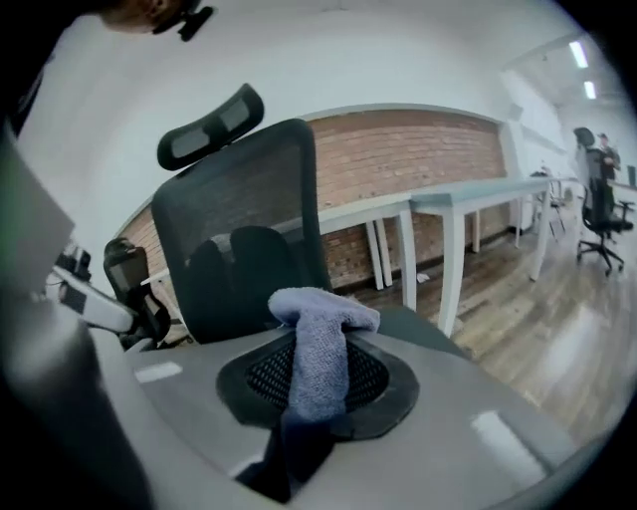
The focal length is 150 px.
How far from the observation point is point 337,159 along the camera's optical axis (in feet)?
3.186

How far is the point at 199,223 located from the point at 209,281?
14.5cm

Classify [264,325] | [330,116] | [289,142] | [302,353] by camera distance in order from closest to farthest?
[302,353] < [289,142] < [264,325] < [330,116]

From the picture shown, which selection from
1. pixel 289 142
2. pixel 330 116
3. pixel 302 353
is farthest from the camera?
pixel 330 116

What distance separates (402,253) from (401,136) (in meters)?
1.004

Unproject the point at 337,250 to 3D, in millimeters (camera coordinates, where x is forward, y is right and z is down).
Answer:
(1183, 121, -44)

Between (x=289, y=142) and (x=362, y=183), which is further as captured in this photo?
(x=362, y=183)

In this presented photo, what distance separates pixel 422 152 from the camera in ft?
3.126

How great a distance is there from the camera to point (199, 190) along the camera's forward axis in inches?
11.75

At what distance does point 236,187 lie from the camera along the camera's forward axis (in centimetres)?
29.7

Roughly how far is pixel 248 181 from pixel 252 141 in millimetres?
105

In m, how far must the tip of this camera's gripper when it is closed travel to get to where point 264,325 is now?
0.293

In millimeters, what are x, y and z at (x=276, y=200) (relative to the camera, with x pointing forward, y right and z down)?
(298, -98, -117)

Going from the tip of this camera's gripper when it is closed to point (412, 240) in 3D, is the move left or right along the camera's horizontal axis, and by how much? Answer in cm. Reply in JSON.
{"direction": "right", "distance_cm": 39.0}

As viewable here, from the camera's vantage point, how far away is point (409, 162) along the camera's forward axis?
98.2 centimetres

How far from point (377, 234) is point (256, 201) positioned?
0.971 metres

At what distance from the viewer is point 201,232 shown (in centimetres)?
30.6

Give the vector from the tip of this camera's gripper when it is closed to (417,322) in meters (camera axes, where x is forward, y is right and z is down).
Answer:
(0.046, 0.119, 0.025)

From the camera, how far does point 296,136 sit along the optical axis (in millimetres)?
281

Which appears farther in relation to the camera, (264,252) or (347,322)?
(264,252)

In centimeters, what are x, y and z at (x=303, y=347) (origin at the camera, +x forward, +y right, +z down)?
(7.8, -1.1, 5.2)

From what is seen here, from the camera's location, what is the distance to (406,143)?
3.061 feet

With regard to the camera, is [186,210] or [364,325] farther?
[186,210]

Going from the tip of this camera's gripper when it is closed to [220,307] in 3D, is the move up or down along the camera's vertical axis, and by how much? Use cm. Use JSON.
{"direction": "down", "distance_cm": 7.7}

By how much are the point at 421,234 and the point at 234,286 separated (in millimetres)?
1396

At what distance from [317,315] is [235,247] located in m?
0.299

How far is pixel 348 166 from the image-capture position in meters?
0.990
